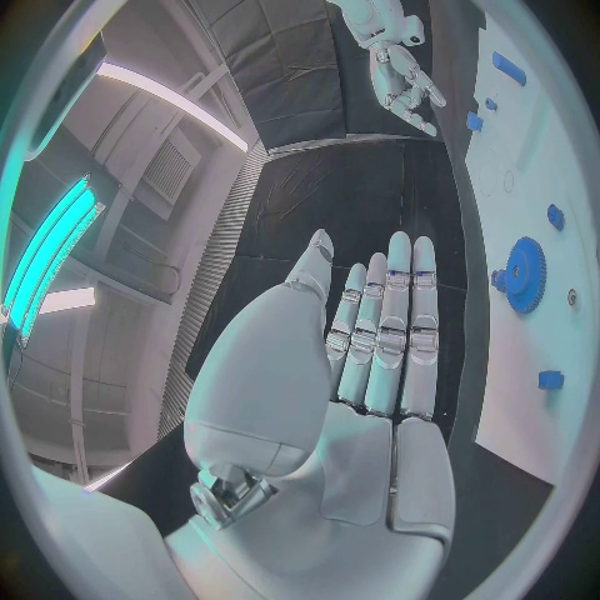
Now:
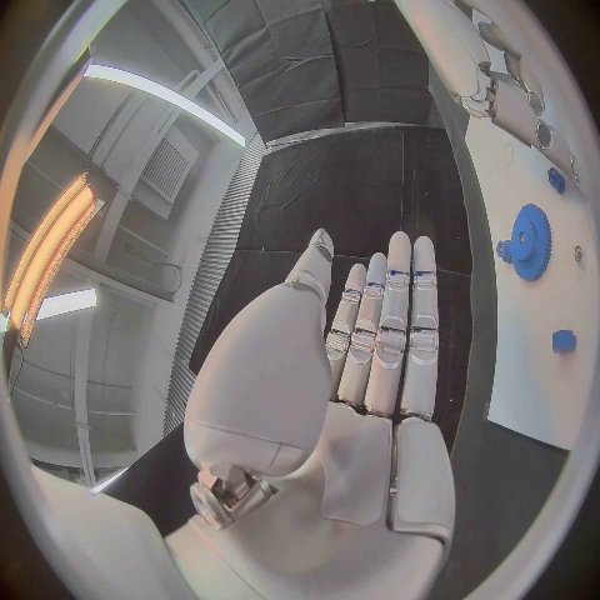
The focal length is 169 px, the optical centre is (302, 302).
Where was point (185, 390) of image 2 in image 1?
[180, 393]
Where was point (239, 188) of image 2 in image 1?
[240, 193]
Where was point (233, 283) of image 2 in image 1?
[231, 288]
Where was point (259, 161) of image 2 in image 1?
[260, 168]
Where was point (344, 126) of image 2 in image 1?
[345, 137]
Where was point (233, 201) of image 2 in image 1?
[233, 207]
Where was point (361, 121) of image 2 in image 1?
[363, 133]
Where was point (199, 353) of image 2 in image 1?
[196, 357]
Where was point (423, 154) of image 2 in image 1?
[423, 167]
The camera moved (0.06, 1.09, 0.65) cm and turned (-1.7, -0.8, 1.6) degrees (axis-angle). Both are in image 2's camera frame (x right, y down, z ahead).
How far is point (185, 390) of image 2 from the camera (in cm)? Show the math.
Match in image 1: (180, 393)
Lens distortion: too large to triangulate
Estimated depth: about 102.6 cm
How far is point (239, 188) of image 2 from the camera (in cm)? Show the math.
Match in image 1: (240, 193)
Lens distortion: too large to triangulate
Estimated depth: about 128.2 cm
